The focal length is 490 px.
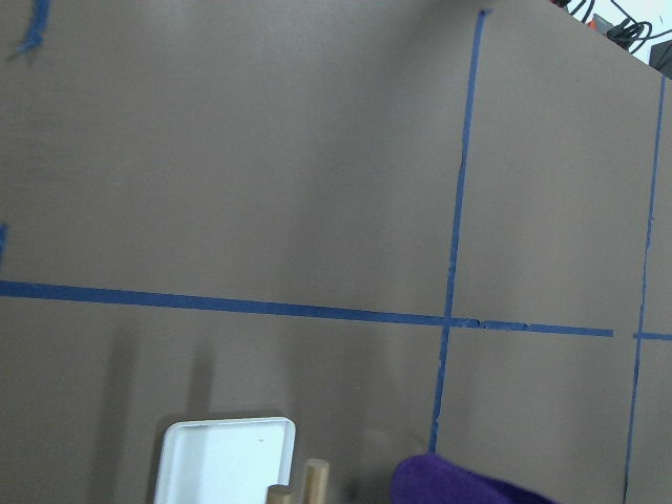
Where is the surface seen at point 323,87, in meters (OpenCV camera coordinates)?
(-0.011, -0.150, 0.437)

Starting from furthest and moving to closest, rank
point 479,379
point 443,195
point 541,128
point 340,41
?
point 541,128, point 479,379, point 443,195, point 340,41

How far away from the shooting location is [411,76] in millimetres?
490

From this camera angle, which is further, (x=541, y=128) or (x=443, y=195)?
(x=541, y=128)

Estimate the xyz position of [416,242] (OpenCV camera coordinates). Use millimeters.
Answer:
(81, -13, 497)

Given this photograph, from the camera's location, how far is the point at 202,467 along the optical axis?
0.38 meters

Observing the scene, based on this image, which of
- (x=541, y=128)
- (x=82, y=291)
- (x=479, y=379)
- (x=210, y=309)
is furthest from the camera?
(x=541, y=128)

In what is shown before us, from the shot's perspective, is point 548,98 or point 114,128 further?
point 548,98

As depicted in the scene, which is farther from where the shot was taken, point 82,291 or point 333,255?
point 333,255

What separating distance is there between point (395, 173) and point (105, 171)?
26.0 centimetres

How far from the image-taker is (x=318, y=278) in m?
0.44

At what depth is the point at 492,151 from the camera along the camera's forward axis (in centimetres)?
55.5

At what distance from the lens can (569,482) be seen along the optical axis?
0.64m

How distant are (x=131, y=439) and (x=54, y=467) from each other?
5.1cm

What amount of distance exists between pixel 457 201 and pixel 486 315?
0.445 ft

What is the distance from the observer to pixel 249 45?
0.40 m

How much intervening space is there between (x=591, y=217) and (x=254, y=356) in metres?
0.50

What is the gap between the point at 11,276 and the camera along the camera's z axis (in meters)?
0.32

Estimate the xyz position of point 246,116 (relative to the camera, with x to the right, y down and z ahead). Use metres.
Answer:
(-0.074, -0.113, 0.399)

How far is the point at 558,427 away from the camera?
0.63m

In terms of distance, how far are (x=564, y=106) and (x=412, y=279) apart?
1.085 feet

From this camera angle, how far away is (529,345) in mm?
595

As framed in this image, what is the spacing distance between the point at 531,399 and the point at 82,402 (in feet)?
1.63
